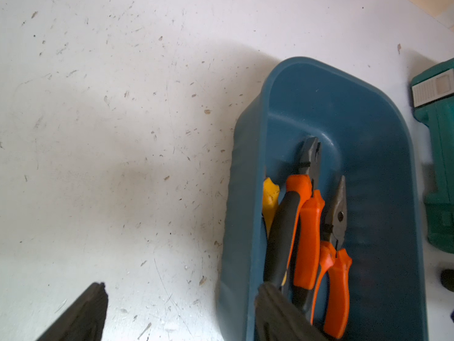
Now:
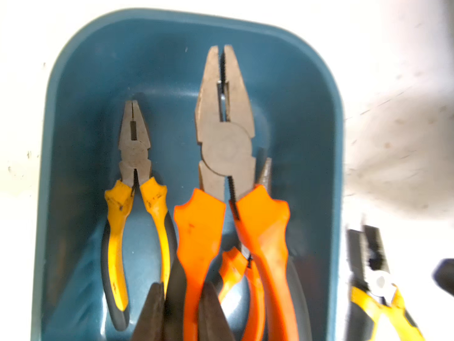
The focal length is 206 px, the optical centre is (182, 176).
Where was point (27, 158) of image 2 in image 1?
[123, 96]
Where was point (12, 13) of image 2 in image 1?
out of view
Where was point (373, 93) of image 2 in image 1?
hidden
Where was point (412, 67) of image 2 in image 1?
hidden
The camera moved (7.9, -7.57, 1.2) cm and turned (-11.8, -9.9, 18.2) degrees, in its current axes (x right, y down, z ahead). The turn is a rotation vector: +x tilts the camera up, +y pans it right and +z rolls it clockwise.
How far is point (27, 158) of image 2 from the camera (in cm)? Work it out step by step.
In image 1: (123, 96)
Lens distortion: small, but non-square pixels can throw off triangulation
Depth by eye ~ 16.6 cm
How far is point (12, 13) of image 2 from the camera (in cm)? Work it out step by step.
In image 1: out of view, so can't triangulate
Depth by eye ~ 16.6 cm
